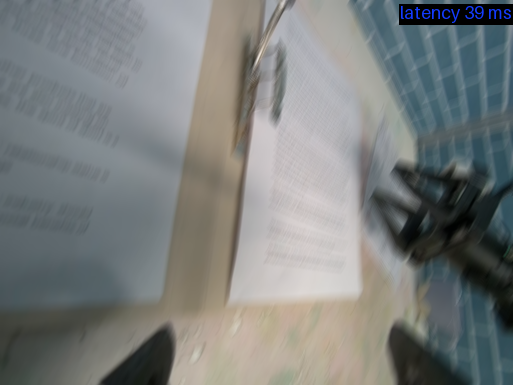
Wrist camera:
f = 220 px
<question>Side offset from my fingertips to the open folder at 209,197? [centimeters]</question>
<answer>left 4.7</answer>
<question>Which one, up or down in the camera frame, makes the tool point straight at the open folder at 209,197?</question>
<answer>up</answer>
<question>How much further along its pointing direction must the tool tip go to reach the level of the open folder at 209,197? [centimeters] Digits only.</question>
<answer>7.6</answer>
